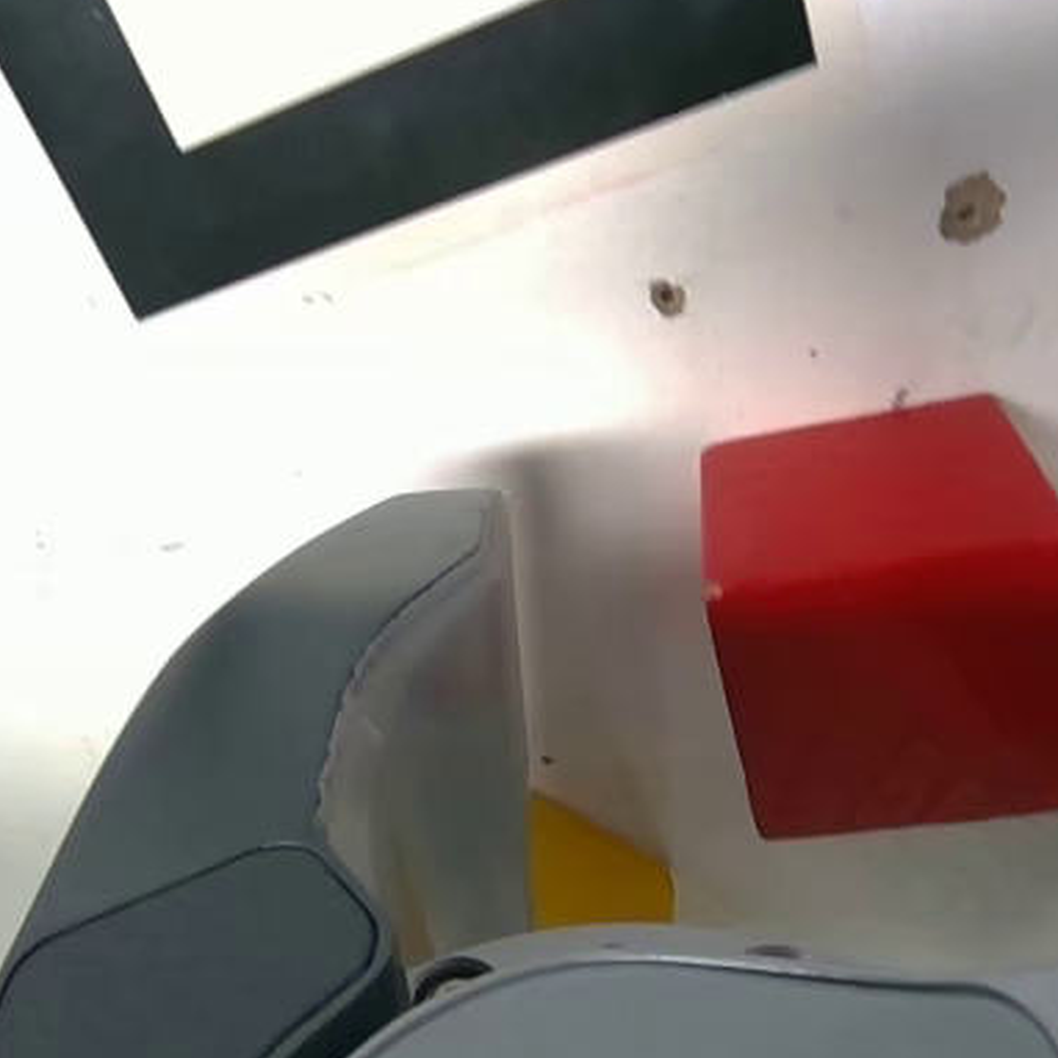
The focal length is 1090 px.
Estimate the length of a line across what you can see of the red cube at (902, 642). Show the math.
Physical span ~ 5.4 cm
Edge pixels: (873, 415), (926, 822)
Span in pixels = sqrt((926 - 873)**2 + (822 - 415)**2) = 410 px
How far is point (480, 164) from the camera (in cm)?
13.9
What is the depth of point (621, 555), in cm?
16.7
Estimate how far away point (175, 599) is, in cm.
18.3
